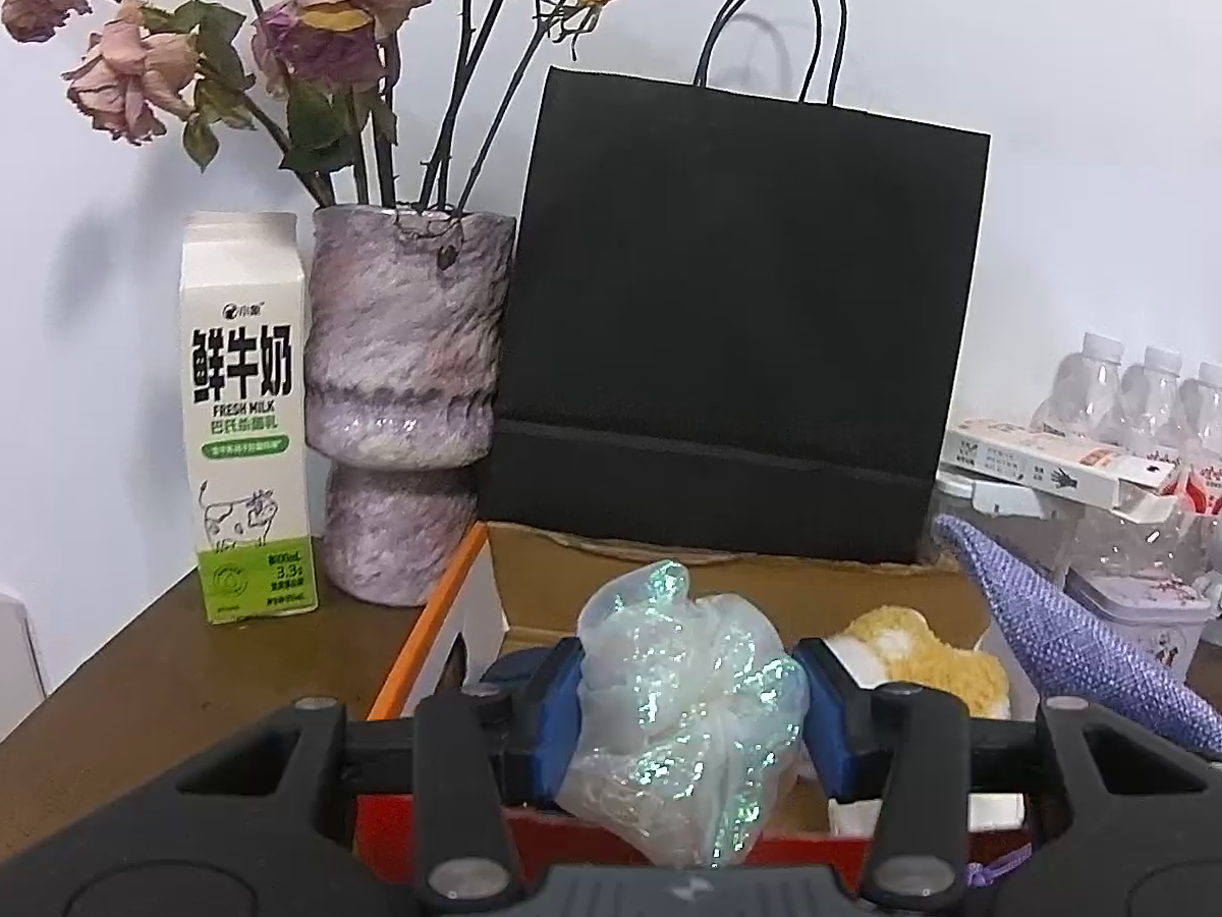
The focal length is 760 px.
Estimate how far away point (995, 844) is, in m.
0.210
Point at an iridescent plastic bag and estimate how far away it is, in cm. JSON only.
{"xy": [695, 703], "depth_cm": 13.0}
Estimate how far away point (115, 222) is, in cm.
46.6
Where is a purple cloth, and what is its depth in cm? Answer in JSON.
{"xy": [1067, 652], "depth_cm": 16.9}
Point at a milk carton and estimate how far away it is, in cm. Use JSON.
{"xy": [241, 266], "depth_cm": 34.6}
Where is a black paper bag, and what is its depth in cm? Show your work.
Position in the image: (739, 284)
Endpoints: (697, 547), (769, 98)
Apparent span = √((769 − 697)² + (547 − 98)²) = 455 px
Actual span ≈ 25.4 cm
Distance from the camera = focal length × actual span ÷ apparent span = 760 × 25.4 ÷ 455 = 42.4 cm
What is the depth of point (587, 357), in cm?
40.7
